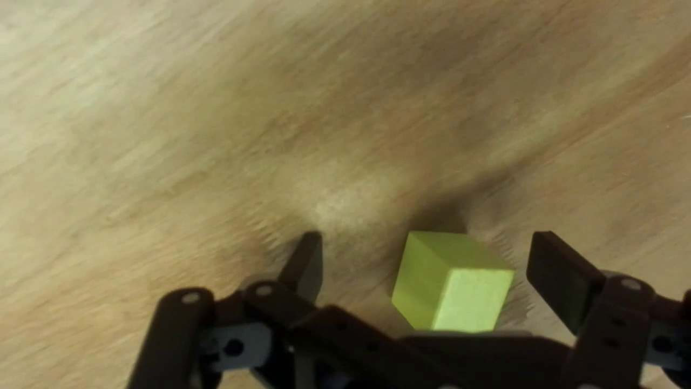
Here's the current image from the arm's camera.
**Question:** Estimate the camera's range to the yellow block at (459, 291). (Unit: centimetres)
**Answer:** 14.0 centimetres

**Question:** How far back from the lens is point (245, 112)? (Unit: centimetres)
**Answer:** 13.0 centimetres

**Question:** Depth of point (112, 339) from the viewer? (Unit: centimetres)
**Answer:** 15.0 centimetres

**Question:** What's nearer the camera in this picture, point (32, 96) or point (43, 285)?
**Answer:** Point (32, 96)

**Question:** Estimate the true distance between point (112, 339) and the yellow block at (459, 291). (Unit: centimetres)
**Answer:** 13.1 centimetres

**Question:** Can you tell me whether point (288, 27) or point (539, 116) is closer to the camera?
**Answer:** Point (288, 27)

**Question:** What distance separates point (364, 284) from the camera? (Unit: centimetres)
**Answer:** 16.8 centimetres

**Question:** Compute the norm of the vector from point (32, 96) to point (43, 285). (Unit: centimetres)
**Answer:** 6.5 centimetres

